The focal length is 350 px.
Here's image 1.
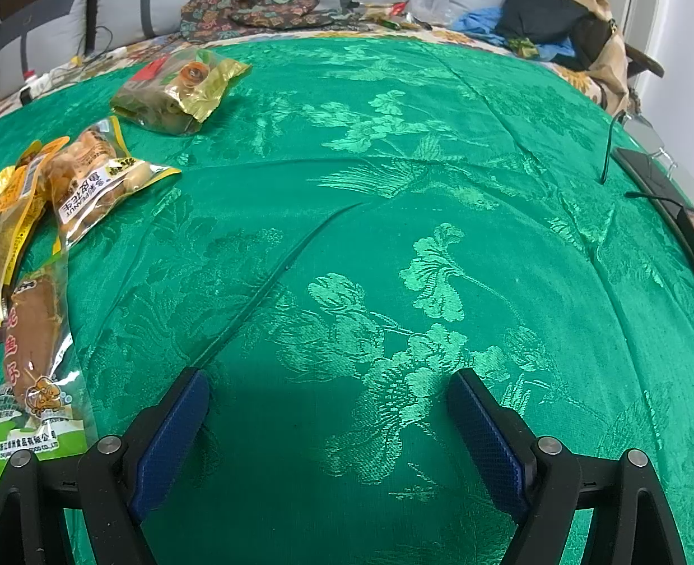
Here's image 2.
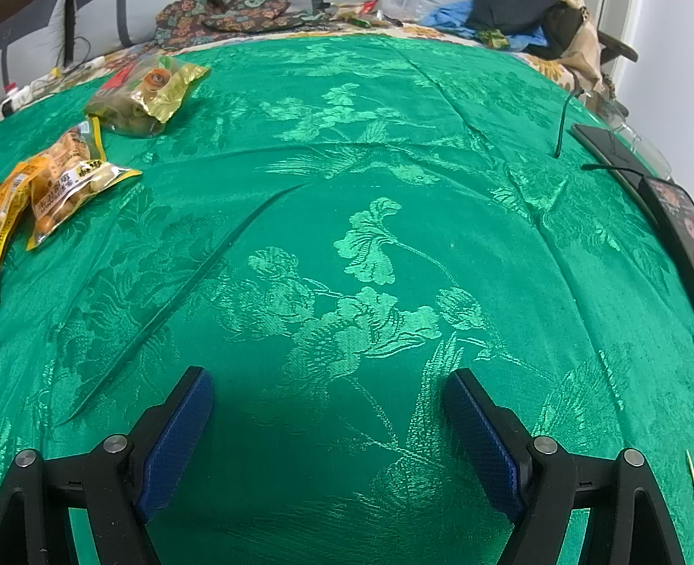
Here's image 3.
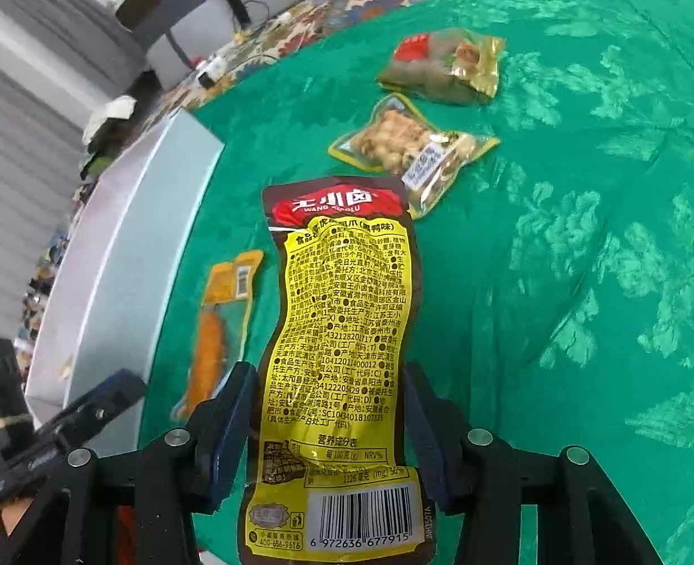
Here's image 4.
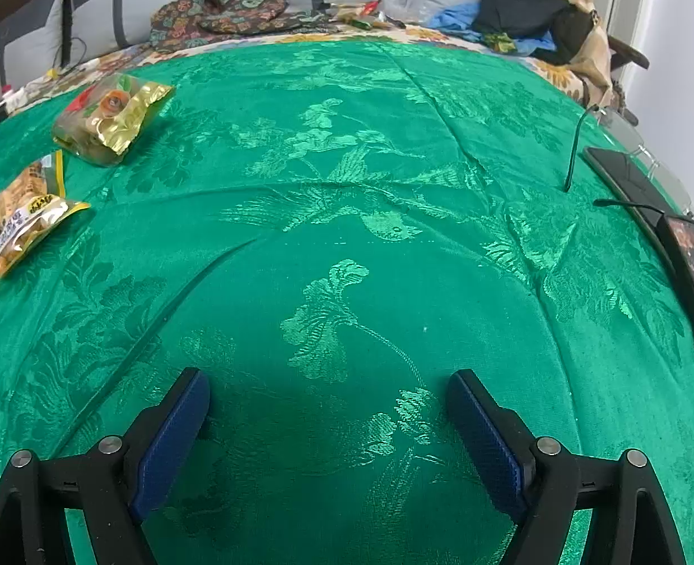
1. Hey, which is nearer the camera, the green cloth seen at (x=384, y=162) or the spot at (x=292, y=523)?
The spot at (x=292, y=523).
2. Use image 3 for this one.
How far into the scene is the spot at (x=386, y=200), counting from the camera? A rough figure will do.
139 millimeters.
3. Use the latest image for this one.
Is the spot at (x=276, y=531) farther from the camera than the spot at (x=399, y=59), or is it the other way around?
The spot at (x=399, y=59).
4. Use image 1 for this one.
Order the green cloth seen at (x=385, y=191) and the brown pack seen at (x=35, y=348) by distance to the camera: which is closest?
The brown pack.
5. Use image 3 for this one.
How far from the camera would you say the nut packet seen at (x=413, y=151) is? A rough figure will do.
245 millimeters.
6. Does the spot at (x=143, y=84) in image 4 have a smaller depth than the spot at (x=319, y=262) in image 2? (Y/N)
N.
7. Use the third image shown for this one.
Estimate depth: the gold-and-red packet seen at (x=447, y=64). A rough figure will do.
240 millimeters.
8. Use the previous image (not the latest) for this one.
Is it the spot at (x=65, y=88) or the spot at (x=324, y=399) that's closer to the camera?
The spot at (x=324, y=399).
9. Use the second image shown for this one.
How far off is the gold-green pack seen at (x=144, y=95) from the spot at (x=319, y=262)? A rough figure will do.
197 millimeters.
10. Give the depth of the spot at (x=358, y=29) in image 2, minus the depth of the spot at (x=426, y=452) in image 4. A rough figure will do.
636 millimeters.
